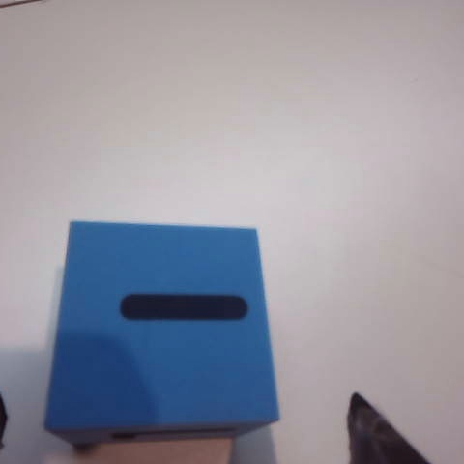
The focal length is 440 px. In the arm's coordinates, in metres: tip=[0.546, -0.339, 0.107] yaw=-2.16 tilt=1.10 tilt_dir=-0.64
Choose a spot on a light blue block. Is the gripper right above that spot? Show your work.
Light blue block: at (160, 328)
Going straight down, the gripper lands at: (173, 410)
Offset right in the picture ≈ -0.004 m
Offset up in the picture ≈ 0.017 m
Picture right, in the arm's axes = (cos(yaw), sin(yaw)) = (cos(-2.16), sin(-2.16)) = (-0.556, -0.831)
Picture up, in the arm's axes = (-sin(yaw), cos(yaw)) = (0.831, -0.556)
Move = offset right × picture right + offset up × picture up = -0.004 × (-0.556, -0.831) + 0.017 × (0.831, -0.556) = (0.016, -0.006) m
New position = tip + move = (0.546, -0.339) + (0.016, -0.006) = (0.562, -0.345) m
Length of the move = √(0.016² + (-0.006)²) = 0.017 m
Lined up (within 0.02 m)? 0.017 < 0.02, so yes
